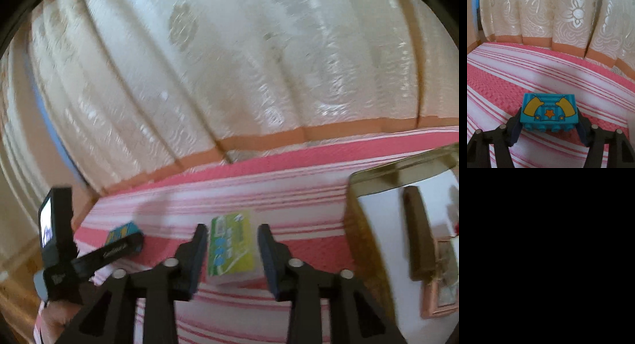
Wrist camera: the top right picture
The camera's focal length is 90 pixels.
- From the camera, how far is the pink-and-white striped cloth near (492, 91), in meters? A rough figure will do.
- Roughly 0.14 meters
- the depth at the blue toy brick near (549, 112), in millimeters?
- Roughly 95 millimeters
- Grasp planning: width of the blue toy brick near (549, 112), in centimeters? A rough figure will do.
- Roughly 4 centimeters
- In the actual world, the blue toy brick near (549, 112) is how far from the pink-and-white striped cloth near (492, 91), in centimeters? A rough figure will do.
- Roughly 11 centimeters
